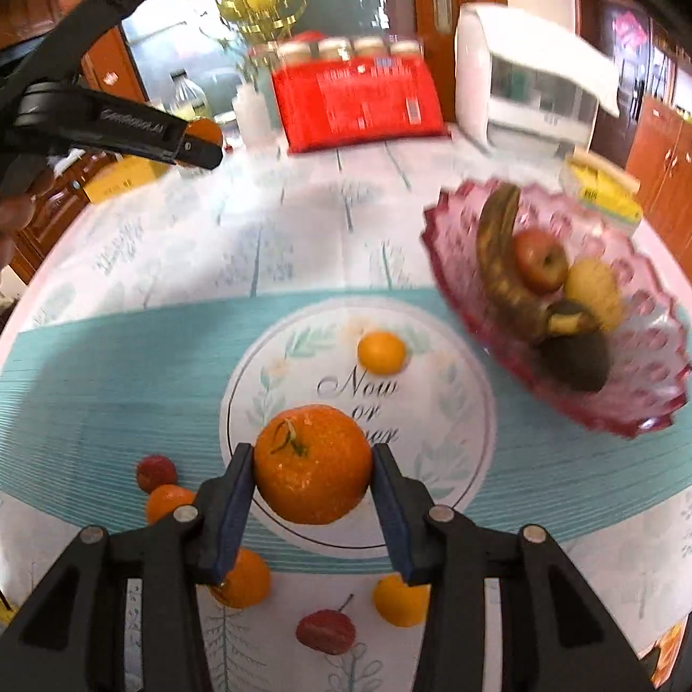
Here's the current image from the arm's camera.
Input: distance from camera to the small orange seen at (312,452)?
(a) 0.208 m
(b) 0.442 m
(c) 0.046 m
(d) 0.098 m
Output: (d)
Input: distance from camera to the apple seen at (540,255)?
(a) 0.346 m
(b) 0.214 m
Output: (b)
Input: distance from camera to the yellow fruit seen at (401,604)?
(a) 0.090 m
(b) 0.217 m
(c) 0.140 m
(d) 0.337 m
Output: (c)
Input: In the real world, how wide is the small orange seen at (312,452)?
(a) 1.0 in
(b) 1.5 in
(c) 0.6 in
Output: (b)
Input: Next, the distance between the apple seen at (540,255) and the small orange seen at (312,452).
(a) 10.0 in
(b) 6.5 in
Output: (a)
